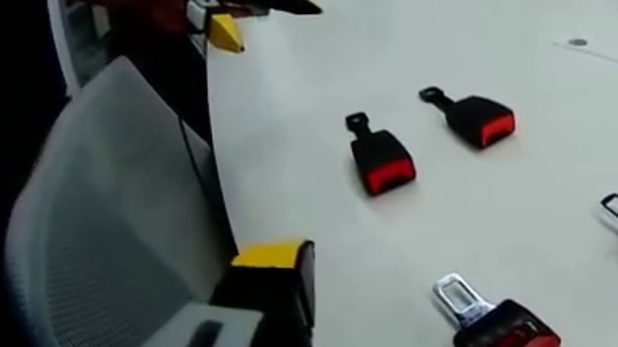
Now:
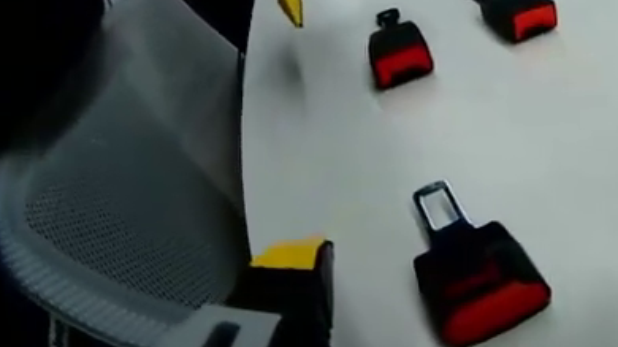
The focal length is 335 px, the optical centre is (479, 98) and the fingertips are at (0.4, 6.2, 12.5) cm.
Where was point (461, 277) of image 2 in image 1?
[498, 341]
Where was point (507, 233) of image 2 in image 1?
[521, 306]
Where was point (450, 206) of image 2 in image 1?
[466, 294]
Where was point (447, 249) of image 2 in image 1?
[481, 325]
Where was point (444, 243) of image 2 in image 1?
[471, 321]
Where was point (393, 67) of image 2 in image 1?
[382, 177]
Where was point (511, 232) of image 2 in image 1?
[523, 305]
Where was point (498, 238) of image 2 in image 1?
[516, 311]
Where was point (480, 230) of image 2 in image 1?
[498, 308]
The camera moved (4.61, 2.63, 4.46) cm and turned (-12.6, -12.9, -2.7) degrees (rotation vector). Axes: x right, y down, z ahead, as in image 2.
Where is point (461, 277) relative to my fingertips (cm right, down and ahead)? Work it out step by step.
In image 1: (498, 341)
Lens distortion: noticeable, but triangulation still works here
Corrected for the turn = (498, 341) rotated by (12.6, 12.9, 2.7) degrees = (560, 250)
Disparity in x = 560 - 461 = 99 px
Pixels from centre = 560 - 479 = 81 px
Depth = (focal length * move right - pixels from centre * move ahead) / disparity = (335 * 4.61 - 81 * 4.46) / 99 = (1544.35 - 361.26) / 99 = 1183.09 / 99 = 12.0 cm
Right of the camera: about -0.7 cm
Down from the camera: about 7.2 cm
Offset = (right, down, depth) - fingertips = (-0.7, 7.2, 12.0) - (0.4, 6.2, 12.5) = (-1.1, 1.0, -0.5) cm
Would the fingertips close on that exact spot? yes
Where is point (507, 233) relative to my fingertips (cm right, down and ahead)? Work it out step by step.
In image 1: (521, 306)
Lens distortion: noticeable, but triangulation still works here
Corrected for the turn = (521, 306) rotated by (12.6, 12.9, 2.7) degrees = (585, 225)
Disparity in x = 585 - 507 = 78 px
Pixels from centre = 585 - 479 = 106 px
Depth = (focal length * move right - pixels from centre * move ahead) / disparity = (335 * 4.61 - 106 * 4.46) / 78 = (1544.35 - 472.76) / 78 = 1071.59 / 78 = 13.7 cm
Right of the camera: about 1.2 cm
Down from the camera: about 5.9 cm
Offset = (right, down, depth) - fingertips = (1.2, 5.9, 13.7) - (0.4, 6.2, 12.5) = (0.8, -0.3, 1.2) cm
Would the fingertips close on that exact spot? maybe
